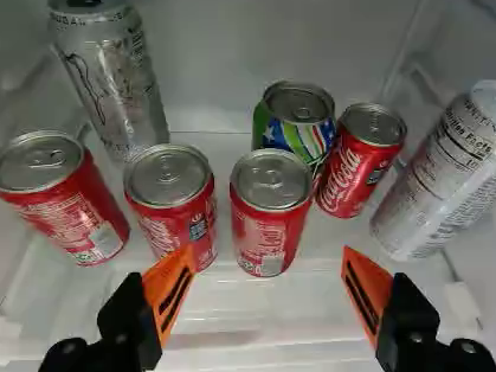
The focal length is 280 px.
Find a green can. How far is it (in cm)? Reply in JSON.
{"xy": [294, 117], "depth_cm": 20.6}
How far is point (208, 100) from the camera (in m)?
0.340
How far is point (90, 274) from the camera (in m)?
0.241
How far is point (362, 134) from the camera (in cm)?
22.1
